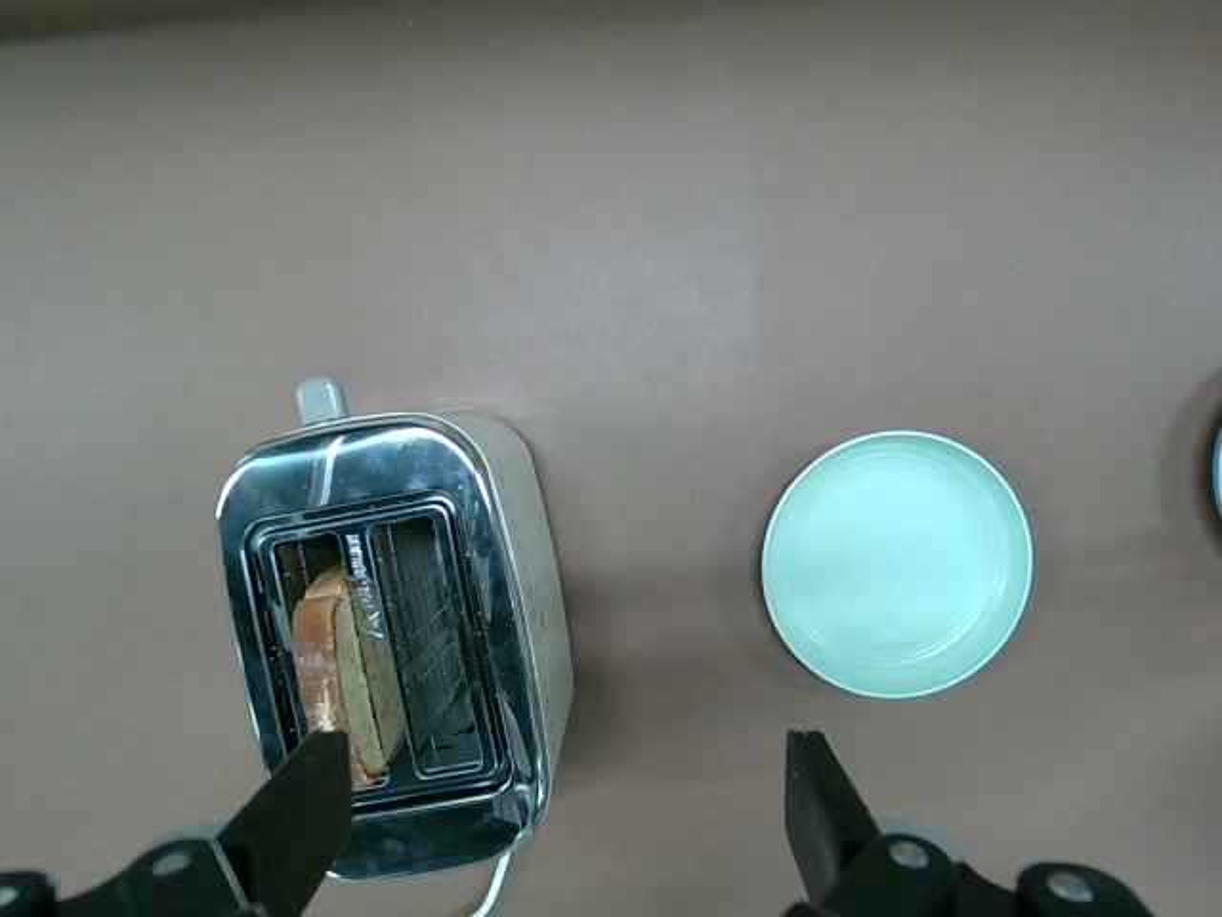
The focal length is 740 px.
> how far between the silver toaster seen at (392, 640) and the brown tabletop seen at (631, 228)
A: 33.7 centimeters B: 22.6 centimeters
A
> The silver toaster — depth?
A: 60.1 centimeters B: 40.1 centimeters C: 90.2 centimeters
B
> Quick check: the mint-green plate wider than 36 centimeters?
A: No B: Yes
A
